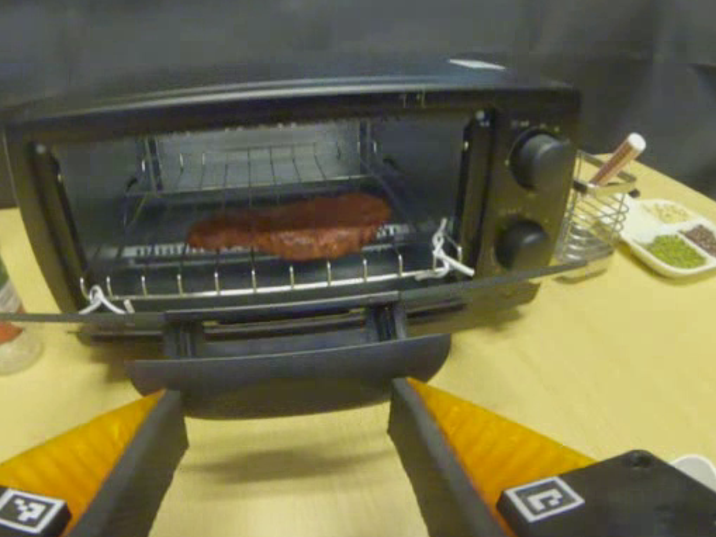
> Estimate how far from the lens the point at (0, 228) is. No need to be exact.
46 cm
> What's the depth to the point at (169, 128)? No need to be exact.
18 cm
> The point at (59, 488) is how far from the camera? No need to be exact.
8 cm
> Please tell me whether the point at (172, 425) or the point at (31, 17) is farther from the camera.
the point at (31, 17)
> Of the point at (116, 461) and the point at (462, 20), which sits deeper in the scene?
the point at (462, 20)
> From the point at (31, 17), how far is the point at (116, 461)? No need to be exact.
63 cm
